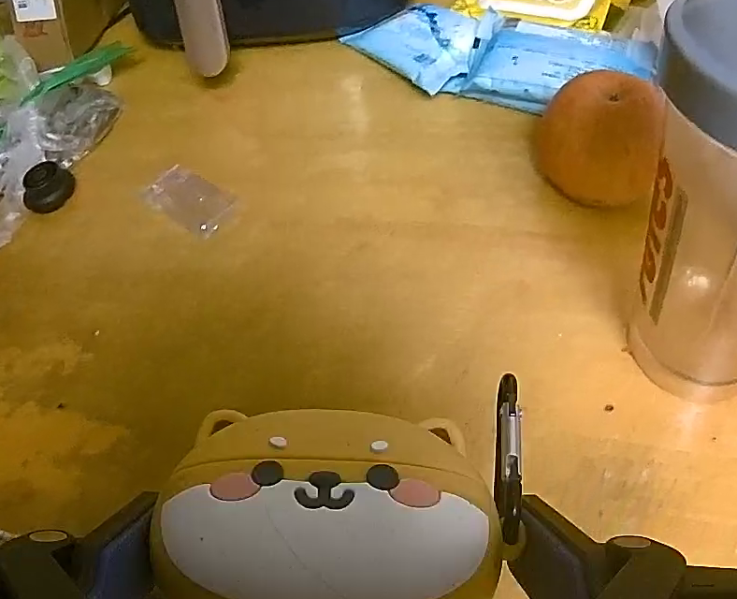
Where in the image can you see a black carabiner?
(506,437)

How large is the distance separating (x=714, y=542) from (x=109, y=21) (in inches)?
26.33

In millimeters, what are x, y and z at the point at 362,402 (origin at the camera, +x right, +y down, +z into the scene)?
(-3, 49, 334)

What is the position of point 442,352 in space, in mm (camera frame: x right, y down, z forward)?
(37, 26, 347)

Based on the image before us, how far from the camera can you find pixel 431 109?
1.559 feet

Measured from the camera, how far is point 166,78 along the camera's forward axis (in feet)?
1.822

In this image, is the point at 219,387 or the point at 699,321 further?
the point at 219,387

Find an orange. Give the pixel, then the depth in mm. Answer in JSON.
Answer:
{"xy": [598, 138], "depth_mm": 358}

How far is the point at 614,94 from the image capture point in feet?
1.182

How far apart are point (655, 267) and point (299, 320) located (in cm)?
18.3

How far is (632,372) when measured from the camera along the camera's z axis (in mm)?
325

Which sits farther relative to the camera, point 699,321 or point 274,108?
point 274,108

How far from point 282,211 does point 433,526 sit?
0.336 m

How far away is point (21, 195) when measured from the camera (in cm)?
46.8

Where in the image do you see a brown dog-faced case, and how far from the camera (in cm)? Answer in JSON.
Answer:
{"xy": [326, 520], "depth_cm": 10.5}

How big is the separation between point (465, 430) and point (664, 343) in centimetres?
10.0

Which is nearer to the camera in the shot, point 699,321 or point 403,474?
point 403,474

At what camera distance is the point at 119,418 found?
345mm

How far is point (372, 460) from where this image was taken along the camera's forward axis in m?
0.117

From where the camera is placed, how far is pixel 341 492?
4.32 inches
